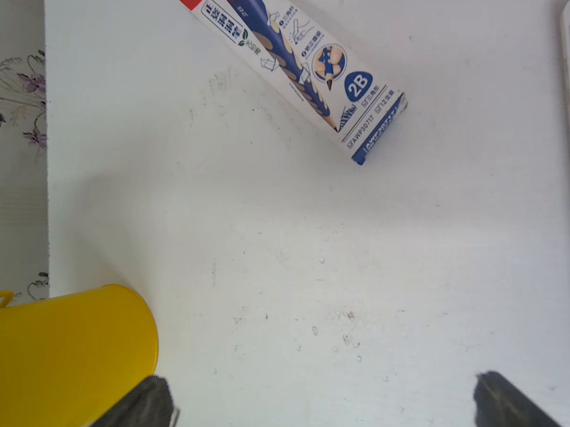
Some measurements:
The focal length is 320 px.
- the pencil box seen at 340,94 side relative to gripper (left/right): right
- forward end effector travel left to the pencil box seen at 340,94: 0.14 meters
